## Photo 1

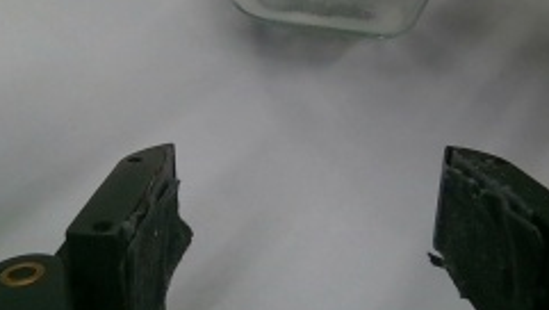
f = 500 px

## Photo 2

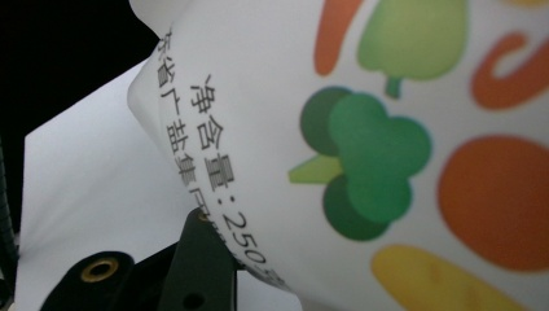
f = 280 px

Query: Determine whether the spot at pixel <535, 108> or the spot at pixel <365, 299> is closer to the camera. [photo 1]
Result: the spot at pixel <365, 299>
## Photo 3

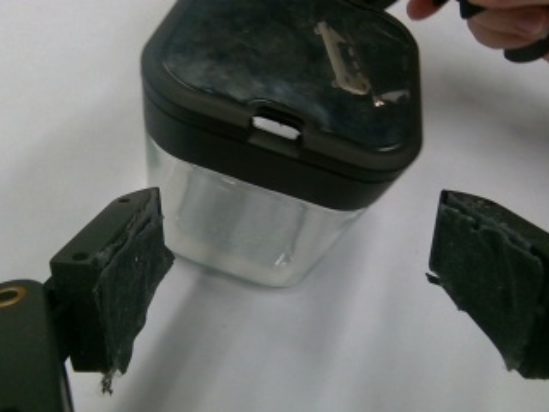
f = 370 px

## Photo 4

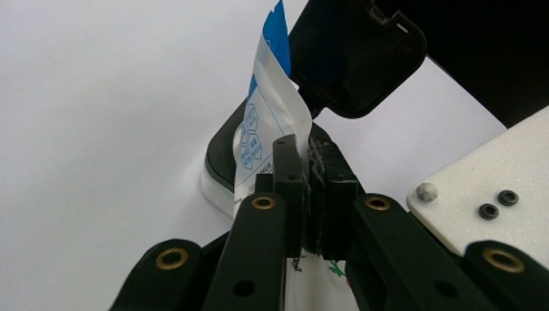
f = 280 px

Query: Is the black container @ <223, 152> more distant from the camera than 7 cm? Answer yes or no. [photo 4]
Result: yes
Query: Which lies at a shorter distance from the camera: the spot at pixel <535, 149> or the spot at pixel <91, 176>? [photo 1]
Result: the spot at pixel <91, 176>
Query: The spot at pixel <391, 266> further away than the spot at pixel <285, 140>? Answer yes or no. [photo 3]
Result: yes
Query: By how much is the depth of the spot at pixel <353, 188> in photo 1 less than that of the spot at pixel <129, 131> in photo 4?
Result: 6.5 cm
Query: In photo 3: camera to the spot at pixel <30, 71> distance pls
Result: about 18.7 cm
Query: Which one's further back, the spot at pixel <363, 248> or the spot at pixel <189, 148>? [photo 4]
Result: the spot at pixel <189, 148>
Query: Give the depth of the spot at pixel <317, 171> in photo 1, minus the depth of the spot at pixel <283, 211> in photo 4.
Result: 10.4 cm
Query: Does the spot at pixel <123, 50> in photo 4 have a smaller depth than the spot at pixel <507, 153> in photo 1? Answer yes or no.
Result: no
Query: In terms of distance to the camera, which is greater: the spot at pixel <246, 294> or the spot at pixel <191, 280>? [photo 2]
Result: the spot at pixel <246, 294>
